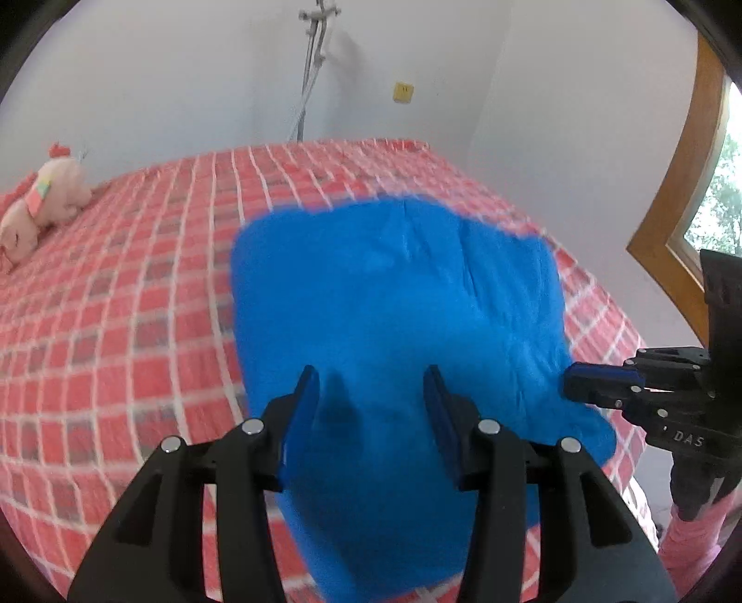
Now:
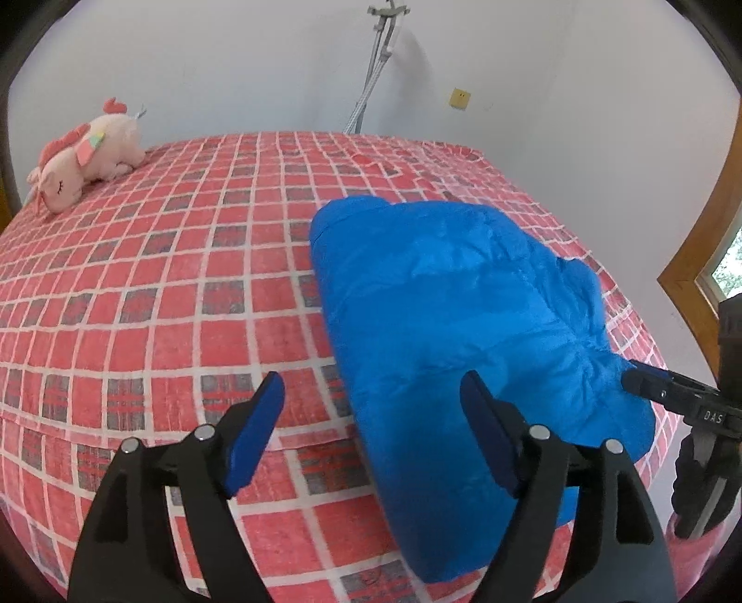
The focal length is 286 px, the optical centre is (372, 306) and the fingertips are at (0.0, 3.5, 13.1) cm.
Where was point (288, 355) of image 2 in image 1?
[205, 384]
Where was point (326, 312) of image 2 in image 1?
[239, 337]
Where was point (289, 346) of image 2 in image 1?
[205, 376]
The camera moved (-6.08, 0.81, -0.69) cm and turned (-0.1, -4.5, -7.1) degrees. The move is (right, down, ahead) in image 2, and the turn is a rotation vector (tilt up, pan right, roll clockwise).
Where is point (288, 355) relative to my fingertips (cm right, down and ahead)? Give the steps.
Same point in image 1: (205, 384)
Lens distortion: too large to triangulate
Depth ~ 21.4 cm
Right of the camera ~ -6.6 cm
Down from the camera ~ 3.8 cm
From the fingertips = (right, down, depth) - fingertips = (-6.6, 3.8, 21.4) - (0.0, 3.5, 13.1) = (-6.6, 0.3, 8.3) cm
Between the fingers? no
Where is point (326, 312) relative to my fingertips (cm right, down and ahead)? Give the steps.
Same point in image 1: (239, 337)
Lens distortion: too large to triangulate
Depth ~ 21.0 cm
Right of the camera = (x - centre x) * depth / focal length = (326 - 372) * 21.0 / 286 = -3.4 cm
Down from the camera = (y - centre y) * depth / focal length = (312 - 306) * 21.0 / 286 = 0.4 cm
From the fingertips = (right, down, depth) - fingertips = (-3.4, 0.4, 21.0) - (0.0, 3.5, 13.1) = (-3.4, -3.1, 7.9) cm
Between the fingers? no
